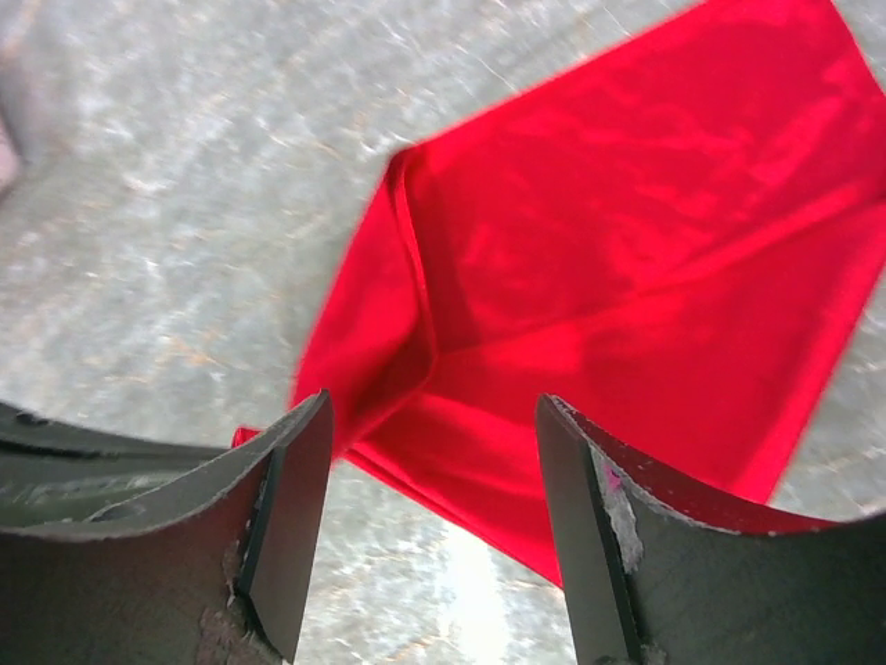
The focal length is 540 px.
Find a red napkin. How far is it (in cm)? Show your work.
Pixel: (647, 241)
Edge pixels: (404, 150), (835, 362)
Size in pixels = sqrt((835 - 404)^2 + (362 - 150)^2) = 480 px
Physical size ≈ 24.7 cm
Distance from the camera = focal length * physical size / size in pixels = 540 * 24.7 / 480 = 27.8 cm
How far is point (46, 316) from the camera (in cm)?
42.0
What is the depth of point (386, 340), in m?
0.306
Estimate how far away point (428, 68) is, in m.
0.324
